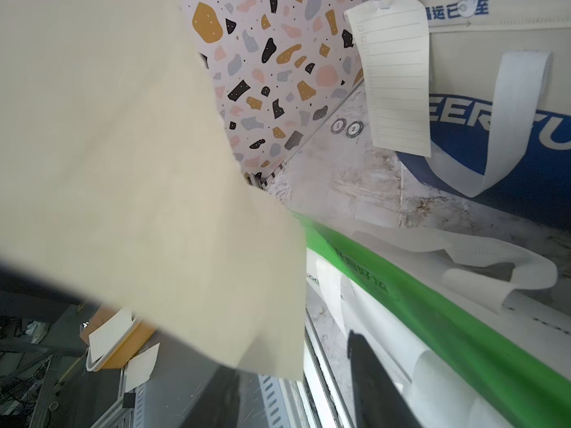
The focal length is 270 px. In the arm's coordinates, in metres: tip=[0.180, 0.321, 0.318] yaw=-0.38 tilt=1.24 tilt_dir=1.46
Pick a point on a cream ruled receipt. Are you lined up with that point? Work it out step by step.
Cream ruled receipt: at (387, 21)
Going straight down, the gripper lands at: (476, 405)
Gap right in the image: about 0.065 m, ignoring height (the point only appears left of the landing spot because of the viewpoint)
Gap up in the image: about 0.235 m
Image right, in the arm's axes = (cos(yaw), sin(yaw)) = (cos(-0.38), sin(-0.38)) = (0.929, -0.371)
Image up, in the arm's axes = (-sin(yaw), cos(yaw)) = (0.371, 0.929)
Move = gap right * image right + gap up * image up = 0.065 * (0.929, -0.371) + 0.235 * (0.371, 0.929) = (0.148, 0.194) m
Goal = tip + move = (0.180, 0.321) + (0.148, 0.194) = (0.328, 0.515) m
Distance to move = sqrt(0.148^2 + 0.194^2) = 0.244 m
Lined up (within 0.02 m)? 0.244 >= 0.02, so no
